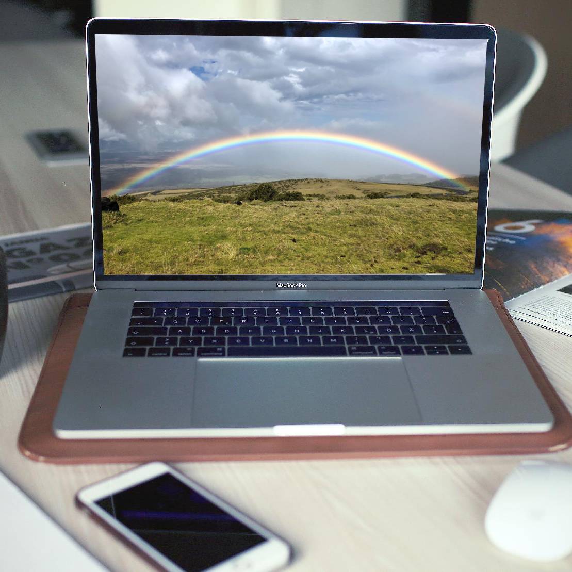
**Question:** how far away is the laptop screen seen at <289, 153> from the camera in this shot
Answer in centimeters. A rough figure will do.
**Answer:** 91 cm

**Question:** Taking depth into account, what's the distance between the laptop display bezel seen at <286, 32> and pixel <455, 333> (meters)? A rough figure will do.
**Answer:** 0.29 m

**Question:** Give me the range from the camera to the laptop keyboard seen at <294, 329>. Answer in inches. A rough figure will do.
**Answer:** 34 in

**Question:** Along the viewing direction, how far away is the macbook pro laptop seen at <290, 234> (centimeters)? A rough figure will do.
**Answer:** 92 cm

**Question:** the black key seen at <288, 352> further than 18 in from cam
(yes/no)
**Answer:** yes

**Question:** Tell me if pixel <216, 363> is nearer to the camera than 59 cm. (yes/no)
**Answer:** no

